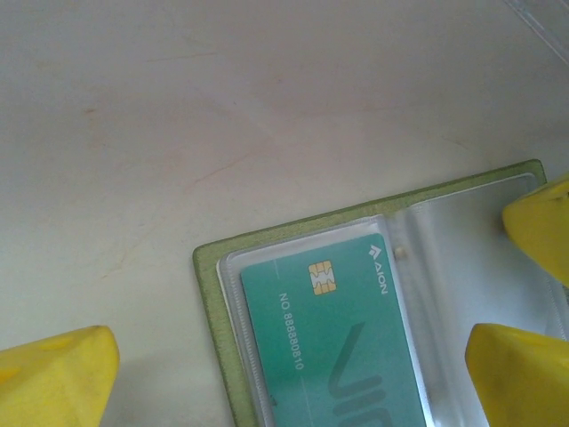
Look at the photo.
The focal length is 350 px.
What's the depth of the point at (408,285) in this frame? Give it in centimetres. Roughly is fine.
approximately 13 cm

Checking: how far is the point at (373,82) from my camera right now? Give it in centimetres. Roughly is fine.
approximately 15 cm

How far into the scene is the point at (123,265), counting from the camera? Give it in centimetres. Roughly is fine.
approximately 12 cm

